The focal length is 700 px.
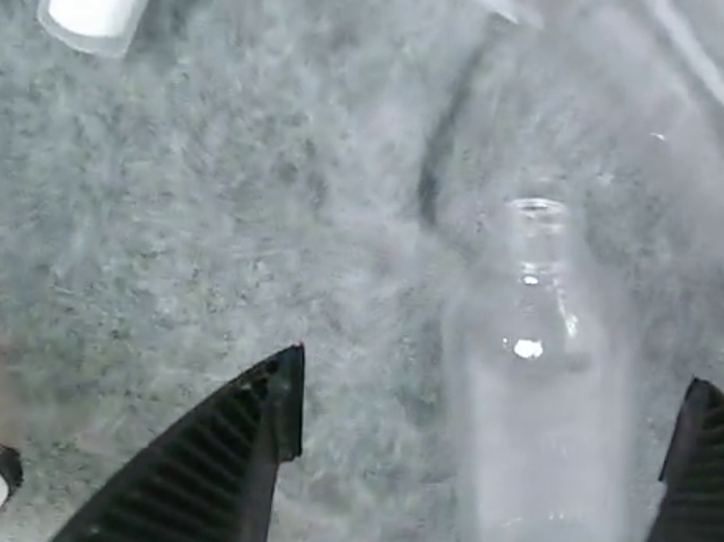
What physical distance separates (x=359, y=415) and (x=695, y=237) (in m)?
0.10

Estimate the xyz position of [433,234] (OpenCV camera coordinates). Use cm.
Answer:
(1.7, -0.9, 16.8)

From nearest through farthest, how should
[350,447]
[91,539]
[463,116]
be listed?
[91,539]
[463,116]
[350,447]

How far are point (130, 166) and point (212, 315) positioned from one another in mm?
42

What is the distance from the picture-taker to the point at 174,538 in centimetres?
8.9

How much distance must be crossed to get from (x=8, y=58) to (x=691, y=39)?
0.15m

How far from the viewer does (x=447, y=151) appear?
0.523 ft

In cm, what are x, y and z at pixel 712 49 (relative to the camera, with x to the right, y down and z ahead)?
(7.4, -4.7, 14.7)

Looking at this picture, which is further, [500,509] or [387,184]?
[500,509]

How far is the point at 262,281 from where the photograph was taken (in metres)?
0.18

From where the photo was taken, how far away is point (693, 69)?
149mm

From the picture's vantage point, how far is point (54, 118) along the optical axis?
16.6 cm

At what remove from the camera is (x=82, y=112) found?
165 millimetres

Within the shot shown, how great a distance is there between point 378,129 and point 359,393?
0.234ft

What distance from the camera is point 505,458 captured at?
195mm

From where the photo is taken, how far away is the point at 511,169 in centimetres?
16.0

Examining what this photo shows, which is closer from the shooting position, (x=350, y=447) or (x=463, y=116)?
(x=463, y=116)

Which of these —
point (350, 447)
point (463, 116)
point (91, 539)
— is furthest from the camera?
point (350, 447)

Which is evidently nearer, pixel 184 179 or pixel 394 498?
pixel 184 179

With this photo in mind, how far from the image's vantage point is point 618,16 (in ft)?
0.48

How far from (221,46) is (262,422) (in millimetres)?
85

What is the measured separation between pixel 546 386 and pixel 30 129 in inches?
5.55

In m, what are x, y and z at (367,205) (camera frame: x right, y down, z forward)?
(0.001, -0.015, 0.166)
